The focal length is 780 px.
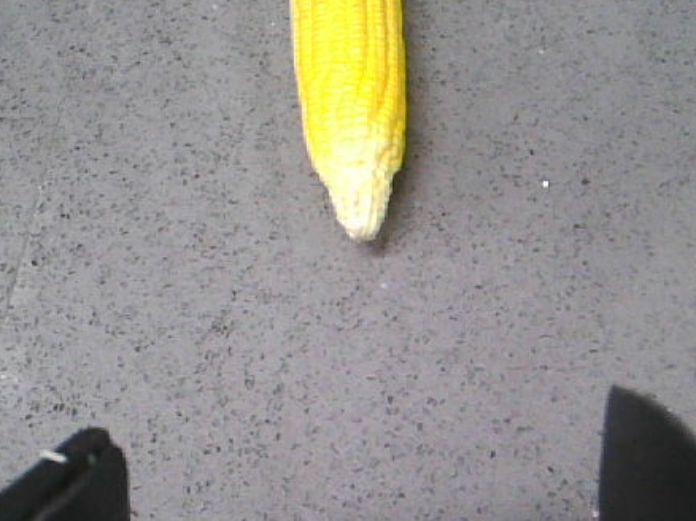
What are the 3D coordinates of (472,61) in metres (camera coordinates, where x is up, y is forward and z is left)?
(0.097, 0.381, -0.061)

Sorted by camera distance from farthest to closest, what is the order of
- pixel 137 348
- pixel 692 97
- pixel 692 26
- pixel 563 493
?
pixel 692 26, pixel 692 97, pixel 137 348, pixel 563 493

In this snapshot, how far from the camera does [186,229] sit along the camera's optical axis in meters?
0.33

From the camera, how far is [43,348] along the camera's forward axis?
0.987 ft

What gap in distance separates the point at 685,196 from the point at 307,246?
0.16 metres

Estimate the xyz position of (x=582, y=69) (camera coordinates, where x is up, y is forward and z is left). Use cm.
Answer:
(9.2, 37.7, -11.3)

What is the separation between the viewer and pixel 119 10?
1.319 ft

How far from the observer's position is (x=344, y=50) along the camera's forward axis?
322 millimetres

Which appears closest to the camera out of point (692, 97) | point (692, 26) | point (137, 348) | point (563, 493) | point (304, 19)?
point (563, 493)

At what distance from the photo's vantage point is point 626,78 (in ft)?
1.23

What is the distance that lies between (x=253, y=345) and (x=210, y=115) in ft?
0.40

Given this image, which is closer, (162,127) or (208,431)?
(208,431)

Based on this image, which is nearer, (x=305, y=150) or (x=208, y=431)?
(x=208, y=431)

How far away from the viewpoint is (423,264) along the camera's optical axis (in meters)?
0.32

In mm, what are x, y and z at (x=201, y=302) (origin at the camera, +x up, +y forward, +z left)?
(-17, 311, 58)

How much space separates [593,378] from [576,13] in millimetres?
201

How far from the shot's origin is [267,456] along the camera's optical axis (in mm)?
278

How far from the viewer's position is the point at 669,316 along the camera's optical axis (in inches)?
12.02

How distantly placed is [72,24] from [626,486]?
37.0 centimetres

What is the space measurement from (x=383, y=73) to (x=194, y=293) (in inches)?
4.62

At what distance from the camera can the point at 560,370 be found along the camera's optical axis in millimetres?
294

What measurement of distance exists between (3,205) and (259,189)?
4.27 inches

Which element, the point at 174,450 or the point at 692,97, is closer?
the point at 174,450
